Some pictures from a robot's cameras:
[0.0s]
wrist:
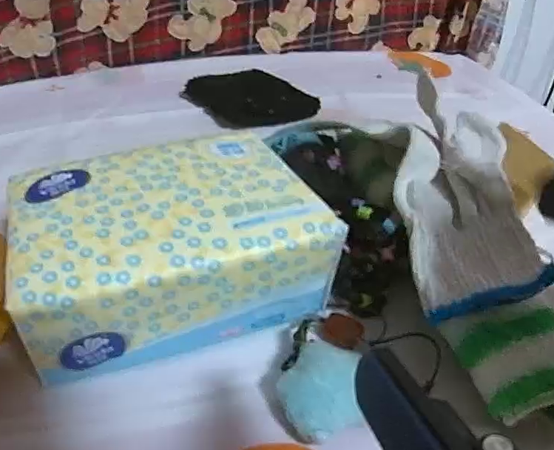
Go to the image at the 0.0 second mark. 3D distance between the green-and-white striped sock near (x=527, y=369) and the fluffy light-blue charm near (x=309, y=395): 3.7 inches
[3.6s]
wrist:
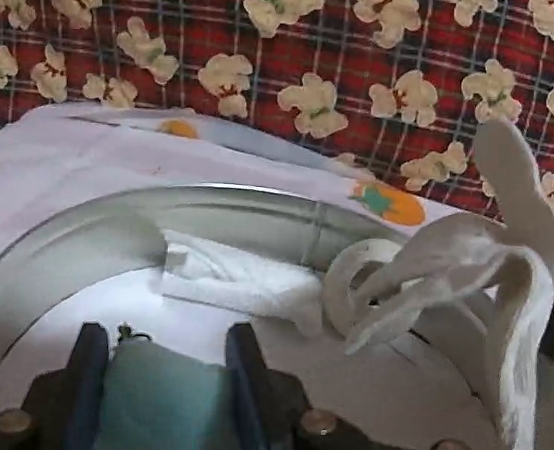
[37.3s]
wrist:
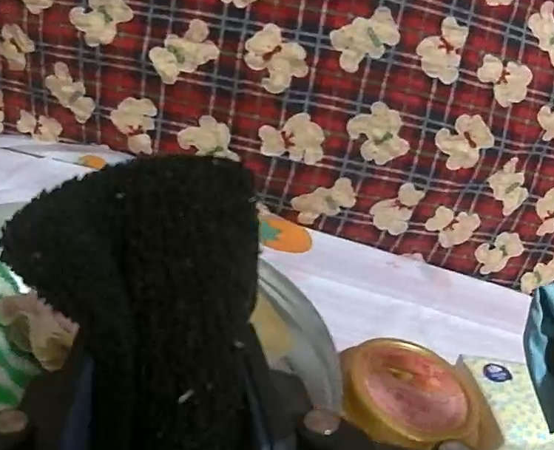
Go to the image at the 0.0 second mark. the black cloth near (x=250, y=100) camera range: 14.3 inches
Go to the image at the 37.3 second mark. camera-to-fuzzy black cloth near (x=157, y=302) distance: 4.4 inches
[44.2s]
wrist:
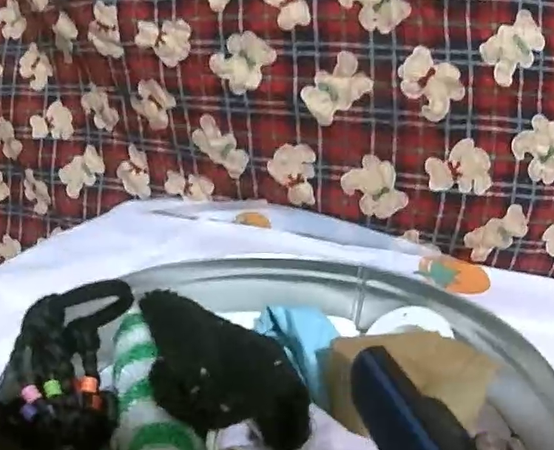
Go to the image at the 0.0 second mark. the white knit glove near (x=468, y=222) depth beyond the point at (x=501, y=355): 1.8 inches
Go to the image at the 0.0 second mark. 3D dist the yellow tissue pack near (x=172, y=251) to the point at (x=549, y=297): 7.2 inches
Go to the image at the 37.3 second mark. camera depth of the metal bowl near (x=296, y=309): 11.3 inches
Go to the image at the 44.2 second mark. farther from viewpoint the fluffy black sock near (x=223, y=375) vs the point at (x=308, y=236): the point at (x=308, y=236)
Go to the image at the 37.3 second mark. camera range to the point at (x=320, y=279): 18.9 inches
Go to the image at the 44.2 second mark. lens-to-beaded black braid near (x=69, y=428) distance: 5.9 inches
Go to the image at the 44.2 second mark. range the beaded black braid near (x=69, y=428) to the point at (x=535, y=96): 19.7 inches
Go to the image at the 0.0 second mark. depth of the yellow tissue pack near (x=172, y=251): 6.1 inches
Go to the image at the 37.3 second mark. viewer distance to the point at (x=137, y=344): 4.1 inches
